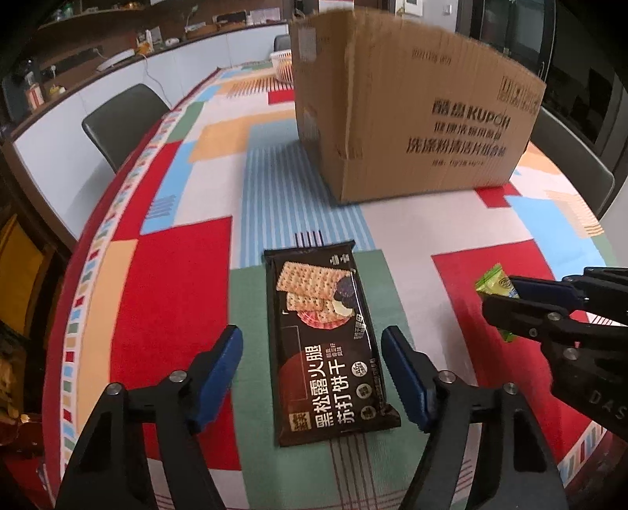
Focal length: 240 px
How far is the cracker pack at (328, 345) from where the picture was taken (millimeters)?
I'd say 120 mm.

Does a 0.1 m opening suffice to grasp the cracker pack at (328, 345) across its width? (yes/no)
Yes.

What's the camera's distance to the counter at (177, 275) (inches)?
Roughly 6.5 in from the viewpoint.

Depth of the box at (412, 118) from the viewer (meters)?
Estimated at 0.132 m.

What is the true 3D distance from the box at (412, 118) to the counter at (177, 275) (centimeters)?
Best guess: 20.6 cm.

